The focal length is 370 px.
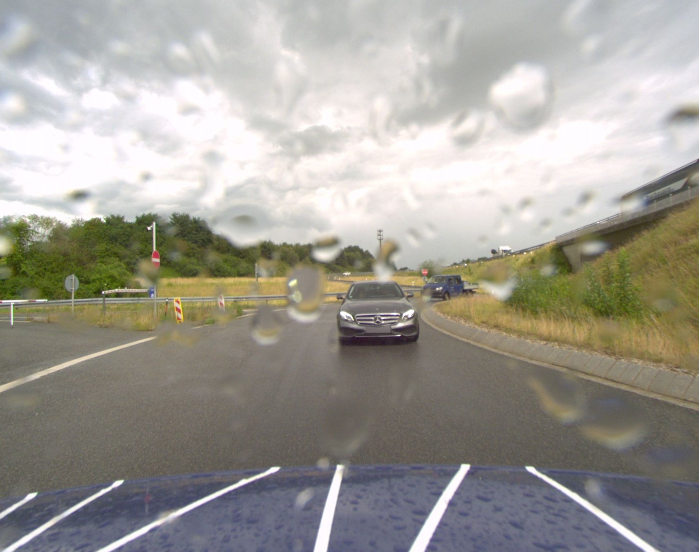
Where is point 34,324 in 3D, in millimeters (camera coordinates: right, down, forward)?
(-12805, 1975, 14674)

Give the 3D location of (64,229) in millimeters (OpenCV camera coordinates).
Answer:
(-28315, -4598, 36117)

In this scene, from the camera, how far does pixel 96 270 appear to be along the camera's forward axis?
33772 mm

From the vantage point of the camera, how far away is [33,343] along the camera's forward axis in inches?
391

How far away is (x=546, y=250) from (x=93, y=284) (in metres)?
55.8

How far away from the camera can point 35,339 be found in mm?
10533

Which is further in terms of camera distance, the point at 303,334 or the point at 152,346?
the point at 303,334

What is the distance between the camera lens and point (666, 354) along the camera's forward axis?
596 cm

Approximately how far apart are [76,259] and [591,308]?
136ft

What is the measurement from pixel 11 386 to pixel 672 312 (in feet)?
44.4

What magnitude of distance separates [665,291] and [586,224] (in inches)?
1938

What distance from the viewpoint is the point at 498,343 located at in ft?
25.2

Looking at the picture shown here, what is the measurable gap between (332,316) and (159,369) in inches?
412

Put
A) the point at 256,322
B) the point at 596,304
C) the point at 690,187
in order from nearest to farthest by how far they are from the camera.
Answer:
1. the point at 596,304
2. the point at 256,322
3. the point at 690,187

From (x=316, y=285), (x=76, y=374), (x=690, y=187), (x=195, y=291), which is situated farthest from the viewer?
(x=316, y=285)

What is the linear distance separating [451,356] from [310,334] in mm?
4790

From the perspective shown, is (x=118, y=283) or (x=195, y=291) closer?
(x=118, y=283)

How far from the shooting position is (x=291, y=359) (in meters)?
7.54

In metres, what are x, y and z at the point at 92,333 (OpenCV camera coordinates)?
(-8.64, 1.94, 12.19)

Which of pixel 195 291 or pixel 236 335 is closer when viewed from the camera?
pixel 236 335

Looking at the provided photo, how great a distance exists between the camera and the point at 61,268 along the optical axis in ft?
105

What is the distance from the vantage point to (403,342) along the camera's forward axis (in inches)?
356

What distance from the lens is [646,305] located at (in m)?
9.50
